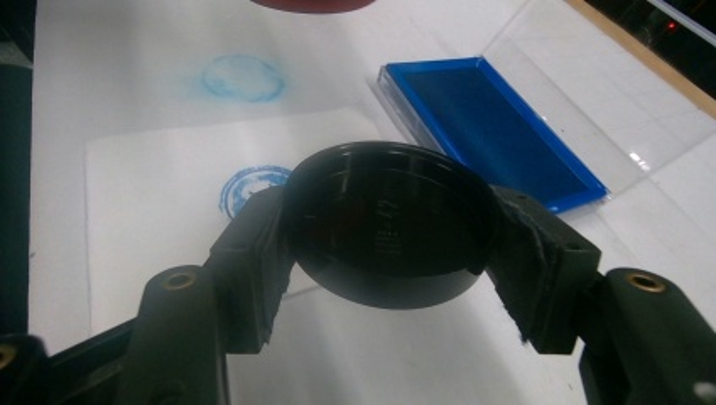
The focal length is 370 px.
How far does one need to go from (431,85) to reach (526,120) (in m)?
0.065

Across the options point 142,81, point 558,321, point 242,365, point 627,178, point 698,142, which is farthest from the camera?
point 698,142

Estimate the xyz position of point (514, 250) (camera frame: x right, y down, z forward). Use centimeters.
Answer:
(3.6, 1.1, 8.2)

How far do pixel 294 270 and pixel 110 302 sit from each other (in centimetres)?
7.0

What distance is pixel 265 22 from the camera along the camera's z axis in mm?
267

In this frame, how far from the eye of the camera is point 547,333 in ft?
0.235

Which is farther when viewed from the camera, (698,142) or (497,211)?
(698,142)

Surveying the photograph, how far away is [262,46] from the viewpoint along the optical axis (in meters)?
0.249

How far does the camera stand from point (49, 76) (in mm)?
196

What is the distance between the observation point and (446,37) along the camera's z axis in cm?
31.2

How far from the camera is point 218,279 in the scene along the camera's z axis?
66 millimetres

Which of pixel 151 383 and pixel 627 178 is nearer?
pixel 151 383

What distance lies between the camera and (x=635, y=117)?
0.301 metres

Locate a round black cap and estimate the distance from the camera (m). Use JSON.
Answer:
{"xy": [389, 223], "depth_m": 0.094}

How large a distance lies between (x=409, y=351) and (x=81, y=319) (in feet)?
0.406

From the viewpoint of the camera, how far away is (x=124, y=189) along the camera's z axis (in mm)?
165

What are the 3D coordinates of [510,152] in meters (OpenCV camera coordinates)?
(0.091, -0.030, 0.215)

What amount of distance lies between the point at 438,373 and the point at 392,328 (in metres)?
0.025
